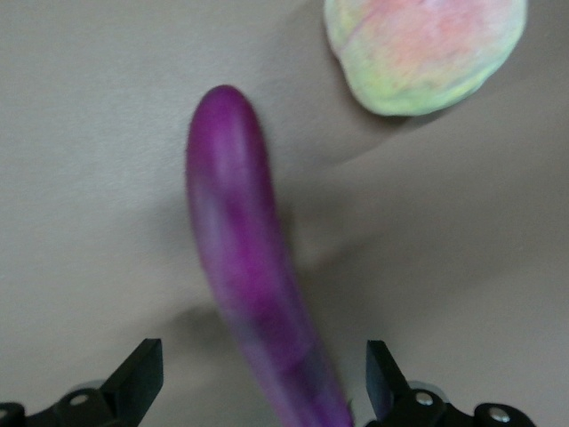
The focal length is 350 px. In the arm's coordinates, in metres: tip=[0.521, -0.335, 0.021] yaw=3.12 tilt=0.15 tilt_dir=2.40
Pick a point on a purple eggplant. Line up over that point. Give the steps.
Purple eggplant: pixel (244, 255)
Where the gripper would land: (265, 347)
Gap right in the picture: about -0.008 m
Gap up in the picture: about 0.048 m
Picture right, in the arm's axes = (cos(yaw), sin(yaw)) = (cos(3.12), sin(3.12)) = (-1.000, 0.022)
Picture up, in the arm's axes = (-sin(yaw), cos(yaw)) = (-0.022, -1.000)
Move = gap right * picture right + gap up * picture up = -0.008 * (-1.000, 0.022) + 0.048 * (-0.022, -1.000) = (0.007, -0.048) m
Goal = tip + move = (0.521, -0.335) + (0.007, -0.048) = (0.528, -0.383) m
Distance to move = sqrt(0.007^2 + (-0.048)^2) = 0.049 m
Lined up already (within 0.02 m)? 0.049 >= 0.02, so no
